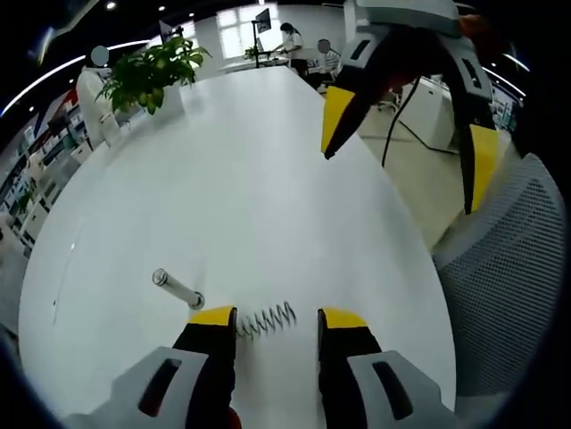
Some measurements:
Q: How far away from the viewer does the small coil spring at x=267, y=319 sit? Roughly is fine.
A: 136 millimetres
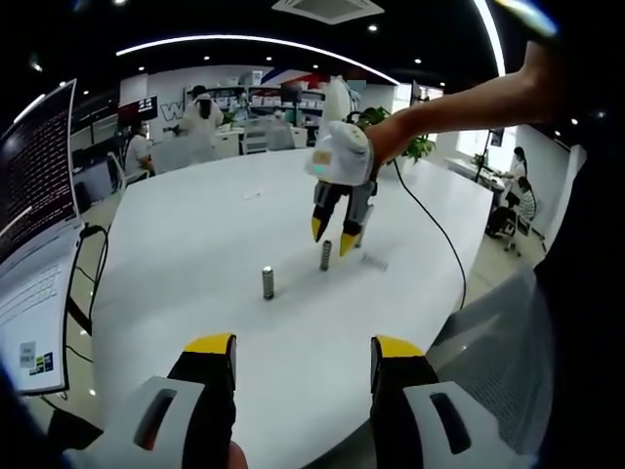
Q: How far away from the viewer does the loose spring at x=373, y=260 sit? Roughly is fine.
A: 396 millimetres
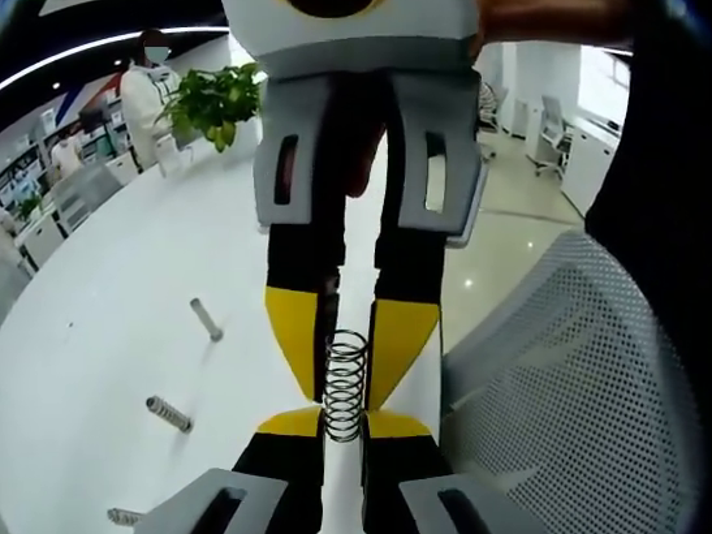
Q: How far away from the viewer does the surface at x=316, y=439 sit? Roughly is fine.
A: 75 millimetres
